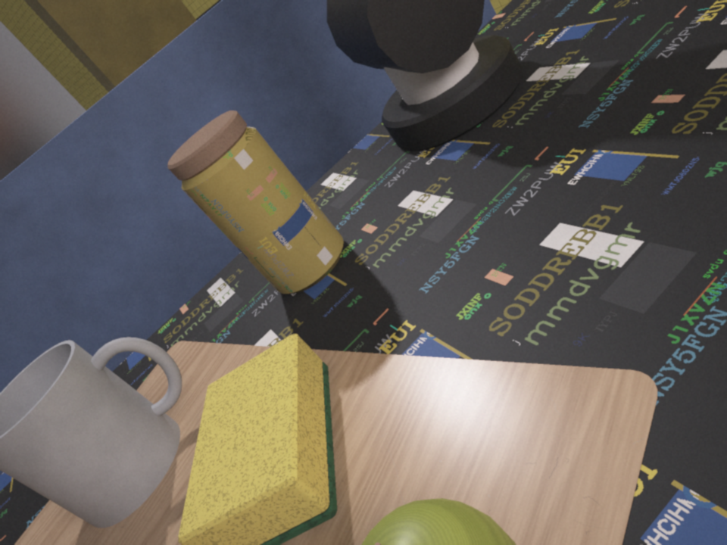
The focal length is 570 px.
Measured in 3D, the distance from the sponge at (263, 452) to the jar at (257, 203) is 19.7 centimeters.
From the viewpoint of this photo, the sponge at (263, 452) is 29.4 centimeters away.
Straight-line distance, point (482, 219) to the mug at (88, 431): 29.6 centimeters.
The image puts the mug at (88, 431) at a depth of 36.6 centimeters.
The estimated distance from point (612, 30) to point (190, 180) is 37.6 centimeters.
Between the jar at (257, 203) and point (523, 44), the one that comes first in depth is the jar at (257, 203).
The distance from the camera to point (227, 210) is 42.5 centimeters.
